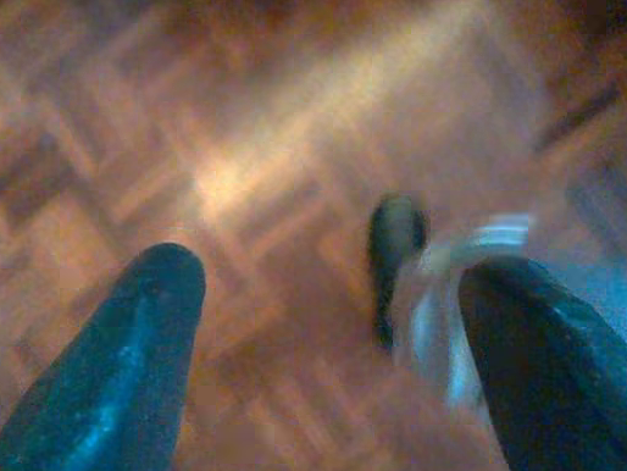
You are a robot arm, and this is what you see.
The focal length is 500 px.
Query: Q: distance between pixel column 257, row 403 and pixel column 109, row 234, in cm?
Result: 29.8 cm
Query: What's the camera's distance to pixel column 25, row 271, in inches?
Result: 25.3 in
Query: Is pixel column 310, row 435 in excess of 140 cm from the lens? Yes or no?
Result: no
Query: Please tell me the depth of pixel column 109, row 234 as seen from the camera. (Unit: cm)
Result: 63.6 cm
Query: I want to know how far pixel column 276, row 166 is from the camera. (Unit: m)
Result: 0.623 m
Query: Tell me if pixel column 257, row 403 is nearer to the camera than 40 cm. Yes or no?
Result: no
